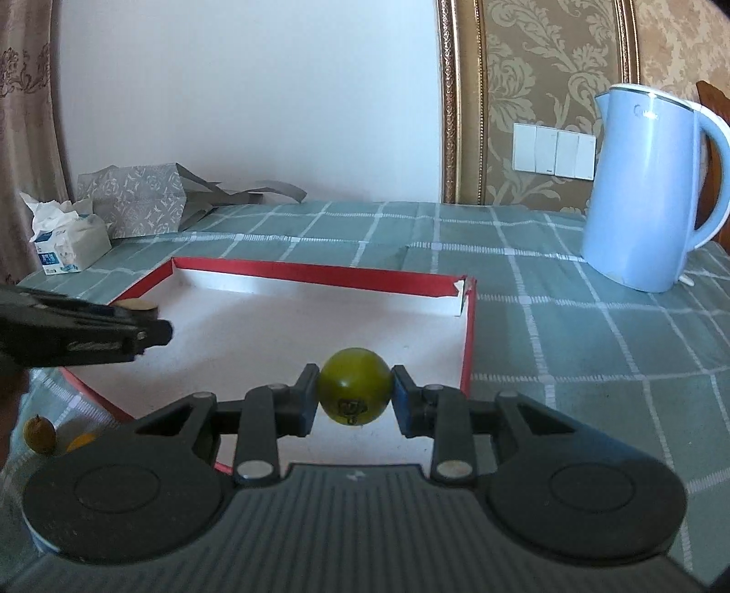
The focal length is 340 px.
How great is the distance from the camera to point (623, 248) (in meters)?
0.30

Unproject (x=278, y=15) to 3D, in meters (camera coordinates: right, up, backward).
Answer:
(-0.169, 0.599, -0.546)

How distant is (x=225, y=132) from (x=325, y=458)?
774 mm

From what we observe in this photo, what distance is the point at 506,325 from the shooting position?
0.880 ft

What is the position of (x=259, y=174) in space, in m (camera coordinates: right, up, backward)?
(-0.229, 0.275, -0.752)

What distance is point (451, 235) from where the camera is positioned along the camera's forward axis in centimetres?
42.9

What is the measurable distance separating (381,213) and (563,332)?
0.34m

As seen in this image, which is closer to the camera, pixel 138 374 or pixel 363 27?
pixel 138 374

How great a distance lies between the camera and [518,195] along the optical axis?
0.57 m

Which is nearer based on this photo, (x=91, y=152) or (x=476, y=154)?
(x=476, y=154)

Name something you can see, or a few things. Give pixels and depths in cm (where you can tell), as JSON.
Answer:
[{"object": "tissue pack", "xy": [69, 242], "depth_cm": 39.4}, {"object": "round green fruit", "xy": [355, 392], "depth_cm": 12.0}, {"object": "light blue kettle", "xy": [653, 192]}, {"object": "brown fruit", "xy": [40, 434]}]

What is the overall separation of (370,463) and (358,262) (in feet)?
0.80

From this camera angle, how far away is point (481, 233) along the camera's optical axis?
43.5 centimetres

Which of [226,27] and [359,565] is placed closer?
[359,565]

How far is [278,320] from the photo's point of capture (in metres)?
0.29

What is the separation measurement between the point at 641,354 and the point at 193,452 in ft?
1.04

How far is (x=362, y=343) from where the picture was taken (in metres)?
0.26

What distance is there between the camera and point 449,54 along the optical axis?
458 millimetres
